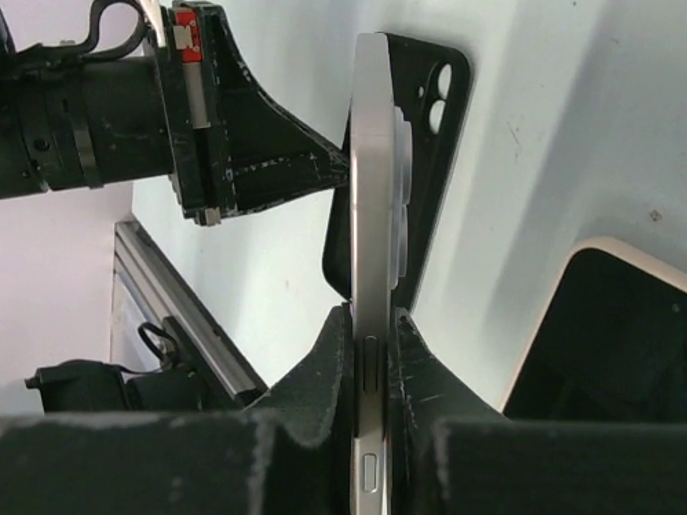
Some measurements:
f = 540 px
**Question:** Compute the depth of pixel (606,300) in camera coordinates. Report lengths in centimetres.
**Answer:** 19.5

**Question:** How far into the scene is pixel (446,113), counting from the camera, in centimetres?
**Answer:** 25.7

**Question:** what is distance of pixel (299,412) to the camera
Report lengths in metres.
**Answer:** 0.078

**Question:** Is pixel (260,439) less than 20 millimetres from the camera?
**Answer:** no

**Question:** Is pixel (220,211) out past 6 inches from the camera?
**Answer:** yes

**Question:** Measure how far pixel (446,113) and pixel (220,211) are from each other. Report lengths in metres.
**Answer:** 0.119

